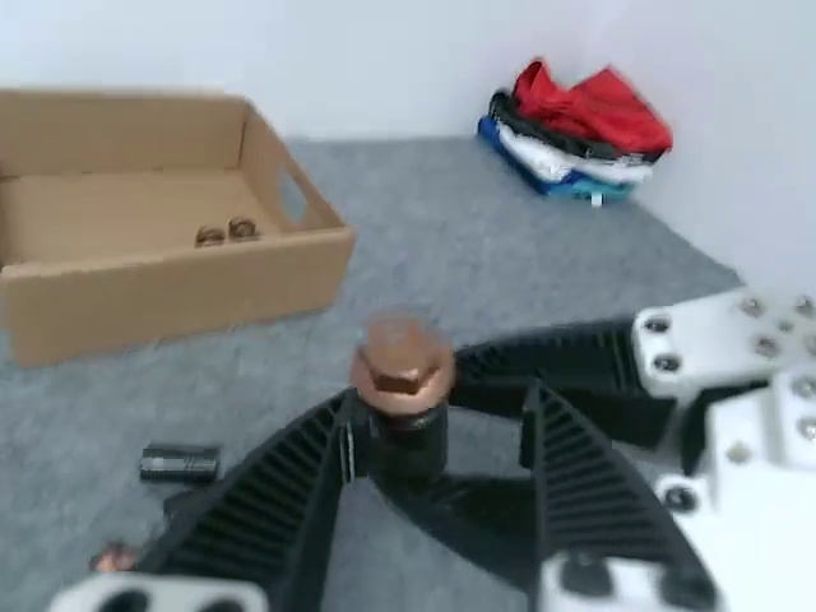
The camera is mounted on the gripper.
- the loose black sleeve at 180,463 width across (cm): 1.8
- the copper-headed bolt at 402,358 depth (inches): 4.8
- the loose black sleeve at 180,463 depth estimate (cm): 27.8
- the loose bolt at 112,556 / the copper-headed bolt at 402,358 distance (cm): 18.9
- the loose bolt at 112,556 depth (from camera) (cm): 23.6
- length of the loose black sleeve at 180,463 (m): 0.036
